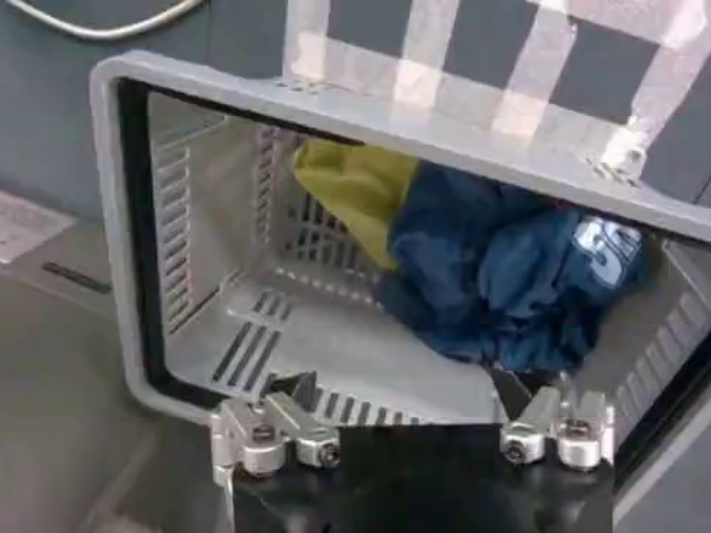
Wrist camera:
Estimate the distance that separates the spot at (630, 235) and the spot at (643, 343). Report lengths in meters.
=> Roughly 0.078 m
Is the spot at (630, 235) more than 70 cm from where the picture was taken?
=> No
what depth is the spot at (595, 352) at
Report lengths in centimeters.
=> Roughly 39.1 cm
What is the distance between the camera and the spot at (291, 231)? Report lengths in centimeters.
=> Roughly 51.7 cm
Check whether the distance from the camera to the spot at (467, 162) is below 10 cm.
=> No
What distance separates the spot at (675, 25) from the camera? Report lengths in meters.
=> Roughly 0.336 m
